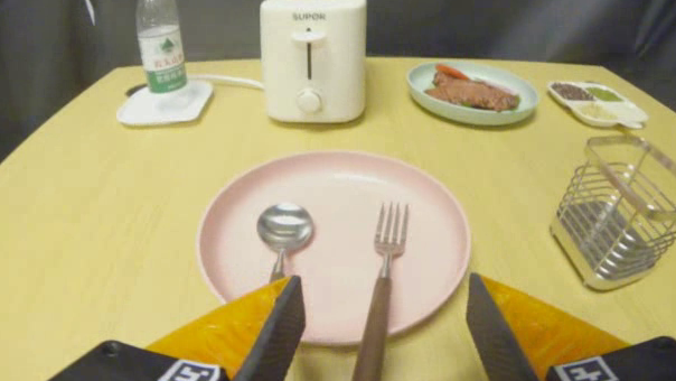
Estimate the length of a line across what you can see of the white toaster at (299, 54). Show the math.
True size ≈ 12.2 cm
Edge pixels: (261, 54), (364, 54)
Apparent size = 364 − 261 = 103 px
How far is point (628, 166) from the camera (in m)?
0.28
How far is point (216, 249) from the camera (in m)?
0.25
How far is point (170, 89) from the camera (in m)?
0.45
